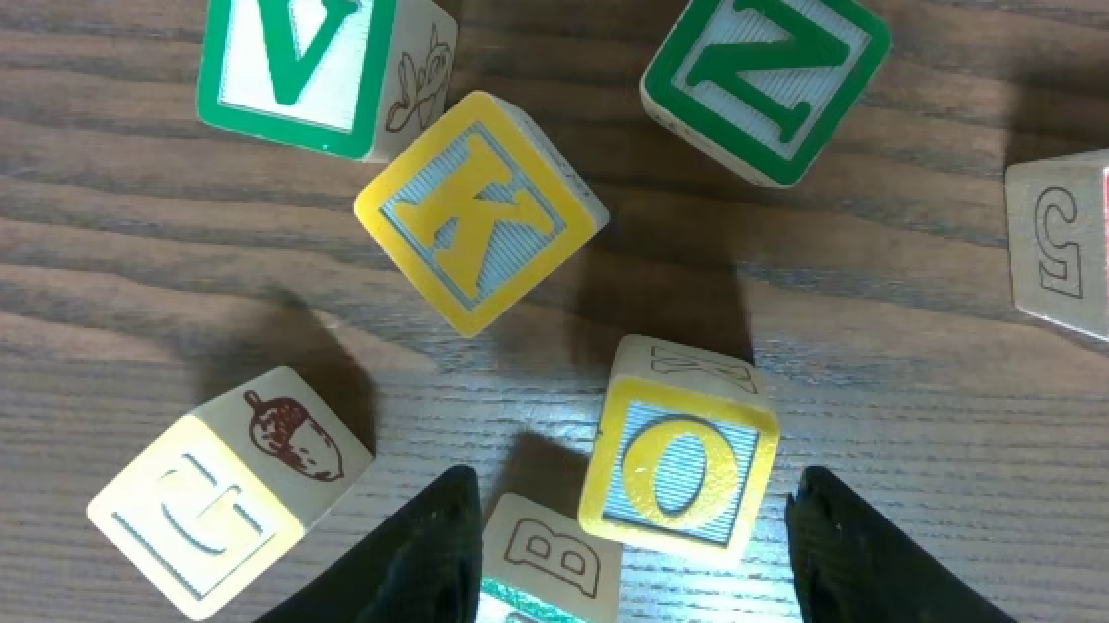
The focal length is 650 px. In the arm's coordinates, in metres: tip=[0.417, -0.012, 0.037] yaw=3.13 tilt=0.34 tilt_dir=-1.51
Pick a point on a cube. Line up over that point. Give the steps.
Cube: pixel (689, 426)
Going straight down, the gripper lands at: (626, 463)
Error right in the picture ~ 0.011 m
Error up in the picture ~ 0.007 m
Picture right, in the arm's axes = (cos(yaw), sin(yaw)) = (cos(3.13), sin(3.13)) = (-1.000, 0.012)
Picture up, in the arm's axes = (-sin(yaw), cos(yaw)) = (-0.012, -1.000)
Move = error right * picture right + error up * picture up = 0.011 * (-1.000, 0.012) + 0.007 * (-0.012, -1.000) = (-0.011, -0.007) m
Goal = tip + move = (0.417, -0.012) + (-0.011, -0.007) = (0.406, -0.019) m
Length of the move = sqrt((-0.011)**2 + (-0.007)**2) = 0.013 m
Lined up before moving (within 0.02 m)? 0.013 < 0.02, so yes
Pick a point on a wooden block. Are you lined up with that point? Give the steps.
Wooden block: pixel (480, 211)
Going straight down, the gripper lands at: (626, 463)
Error right in the picture ~ -0.024 m
Error up in the picture ~ 0.042 m
Picture right, in the arm's axes = (cos(yaw), sin(yaw)) = (cos(3.13), sin(3.13)) = (-1.000, 0.012)
Picture up, in the arm's axes = (-sin(yaw), cos(yaw)) = (-0.012, -1.000)
Move = error right * picture right + error up * picture up = -0.024 * (-1.000, 0.012) + 0.042 * (-0.012, -1.000) = (0.023, -0.042) m
Goal = tip + move = (0.417, -0.012) + (0.023, -0.042) = (0.440, -0.054) m
Length of the move = sqrt(0.023**2 + (-0.042)**2) = 0.048 m
Lined up (within 0.02 m)? 0.048 >= 0.02, so no
